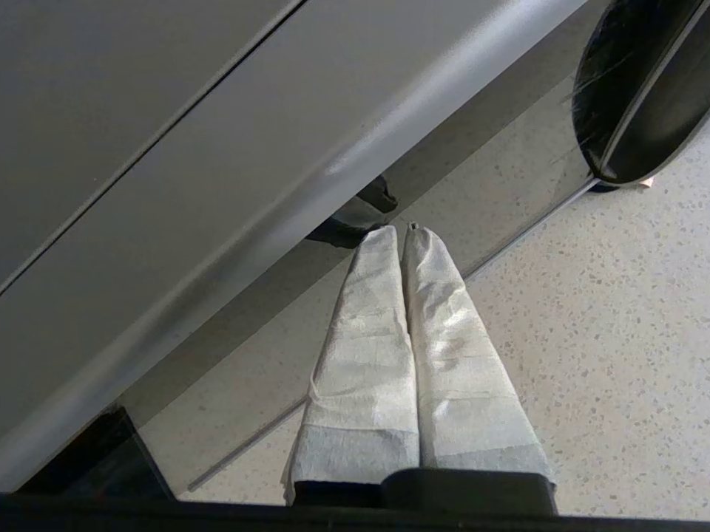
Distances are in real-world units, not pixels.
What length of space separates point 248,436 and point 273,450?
0.90 inches

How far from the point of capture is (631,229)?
0.32m

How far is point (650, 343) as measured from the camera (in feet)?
1.00

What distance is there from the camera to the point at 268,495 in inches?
14.54

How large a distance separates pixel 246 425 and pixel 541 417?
0.714 ft

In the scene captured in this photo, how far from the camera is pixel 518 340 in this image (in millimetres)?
327

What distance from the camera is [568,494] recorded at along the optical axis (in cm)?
30.7

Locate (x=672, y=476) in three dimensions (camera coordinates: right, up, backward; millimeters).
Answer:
(195, -129, -292)

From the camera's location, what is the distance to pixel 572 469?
0.31 m

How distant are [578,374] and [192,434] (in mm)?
295

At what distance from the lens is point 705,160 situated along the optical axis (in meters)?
0.31

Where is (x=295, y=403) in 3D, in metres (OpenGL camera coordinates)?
(-0.047, -0.106, -0.367)

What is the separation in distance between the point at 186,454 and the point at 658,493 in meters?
0.34

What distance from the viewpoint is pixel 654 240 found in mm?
313

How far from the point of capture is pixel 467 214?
1.120 feet

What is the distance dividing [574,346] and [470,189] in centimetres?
12.8

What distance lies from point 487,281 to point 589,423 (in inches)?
4.42

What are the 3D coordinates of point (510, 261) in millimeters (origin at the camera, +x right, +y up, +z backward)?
(108, 3, -335)
